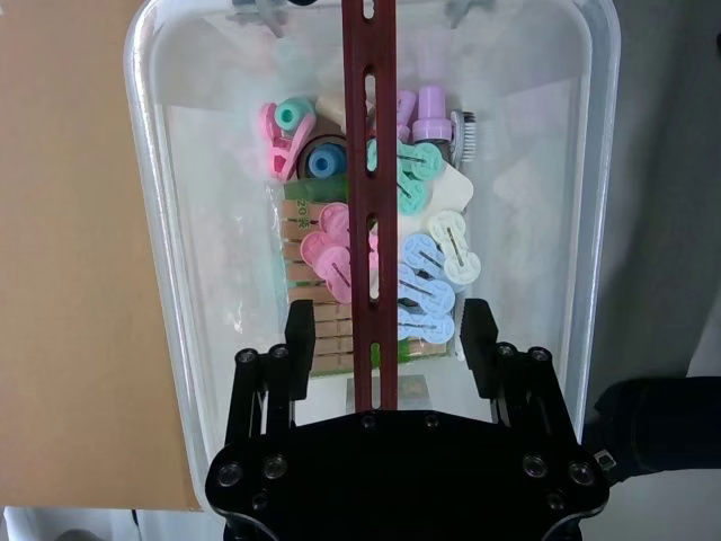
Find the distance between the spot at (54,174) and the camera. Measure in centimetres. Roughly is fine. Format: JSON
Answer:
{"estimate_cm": 38}
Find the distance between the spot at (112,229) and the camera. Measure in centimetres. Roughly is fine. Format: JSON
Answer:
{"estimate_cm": 39}
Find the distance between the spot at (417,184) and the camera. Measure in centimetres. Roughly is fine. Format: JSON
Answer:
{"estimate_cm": 27}
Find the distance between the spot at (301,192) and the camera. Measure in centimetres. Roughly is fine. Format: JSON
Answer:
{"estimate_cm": 29}
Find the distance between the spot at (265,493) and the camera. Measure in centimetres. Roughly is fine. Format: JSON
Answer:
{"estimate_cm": 10}
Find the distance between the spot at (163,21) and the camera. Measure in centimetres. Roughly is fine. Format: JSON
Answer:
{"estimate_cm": 18}
